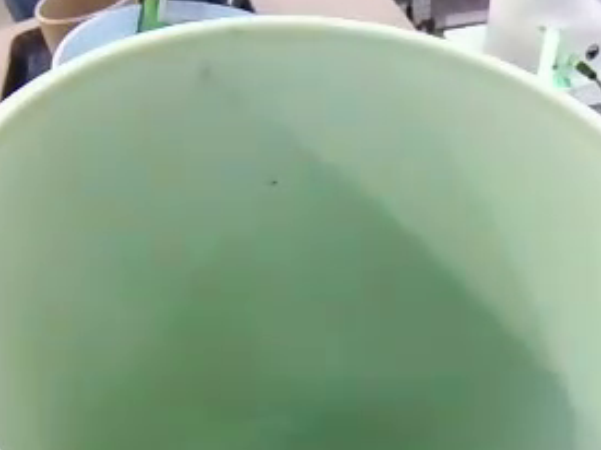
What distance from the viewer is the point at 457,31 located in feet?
3.641

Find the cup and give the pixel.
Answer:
(317, 381)

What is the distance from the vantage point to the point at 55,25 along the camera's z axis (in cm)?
59.7

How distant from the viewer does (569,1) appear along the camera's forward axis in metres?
0.925

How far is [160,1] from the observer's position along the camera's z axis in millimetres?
306

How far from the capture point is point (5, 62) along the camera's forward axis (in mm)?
933
